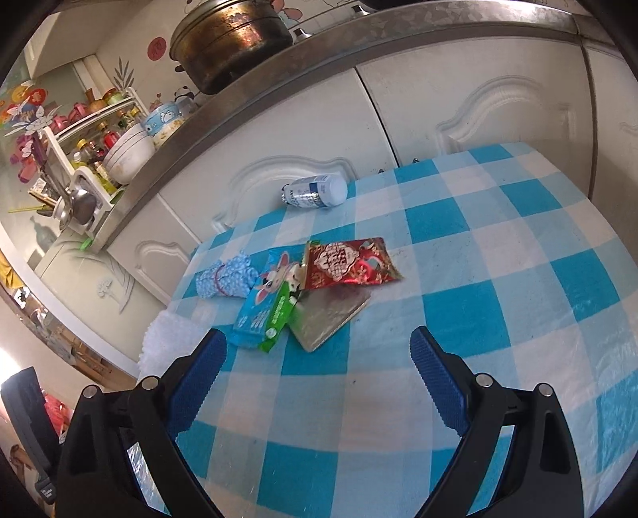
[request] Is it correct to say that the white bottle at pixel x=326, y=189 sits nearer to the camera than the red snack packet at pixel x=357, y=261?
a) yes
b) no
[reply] b) no
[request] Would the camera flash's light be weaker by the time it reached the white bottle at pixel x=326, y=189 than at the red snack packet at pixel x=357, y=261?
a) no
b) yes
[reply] b) yes
